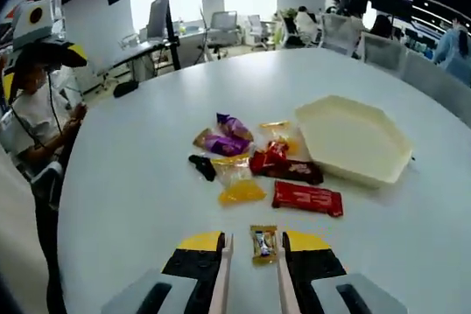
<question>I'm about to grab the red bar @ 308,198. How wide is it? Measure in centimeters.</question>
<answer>Around 2.7 centimeters across.</answer>
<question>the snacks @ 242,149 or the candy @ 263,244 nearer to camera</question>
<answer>Going with the candy.</answer>
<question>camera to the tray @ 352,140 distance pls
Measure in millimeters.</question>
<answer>Somewhere near 280 millimeters.</answer>
